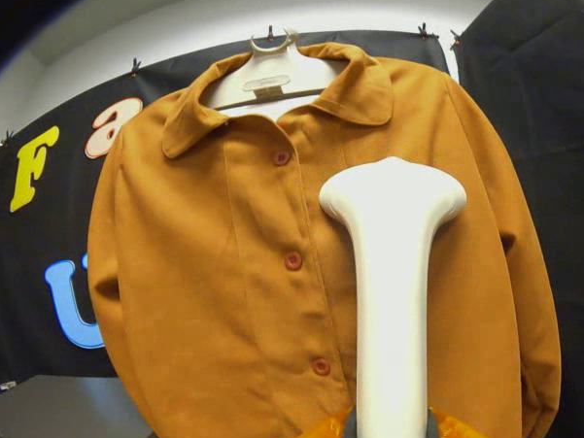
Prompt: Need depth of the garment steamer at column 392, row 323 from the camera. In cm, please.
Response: around 12.5 cm

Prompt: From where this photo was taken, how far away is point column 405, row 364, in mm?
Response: around 111 mm

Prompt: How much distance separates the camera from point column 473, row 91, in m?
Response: around 0.911 m

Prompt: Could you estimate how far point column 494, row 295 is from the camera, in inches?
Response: around 9.0 in

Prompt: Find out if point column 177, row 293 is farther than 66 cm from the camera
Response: nope

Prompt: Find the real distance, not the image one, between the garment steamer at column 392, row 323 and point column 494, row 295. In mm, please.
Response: around 169 mm

